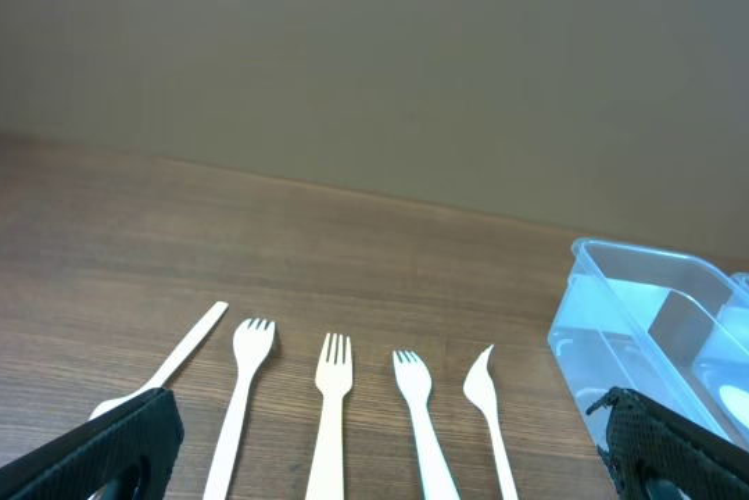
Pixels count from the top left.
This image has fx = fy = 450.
<question>How far in the gripper's pointing direction does the narrow handle at pixel (326, 477) lie beyond the fingertips in cm?</question>
<answer>10.4</answer>
<question>Work out how much the end effector should move sideways and vertically to point at the narrow handle at pixel (326, 477). [cm] Use signs: + is right and down.</question>
<answer>-3.9, 15.8</answer>
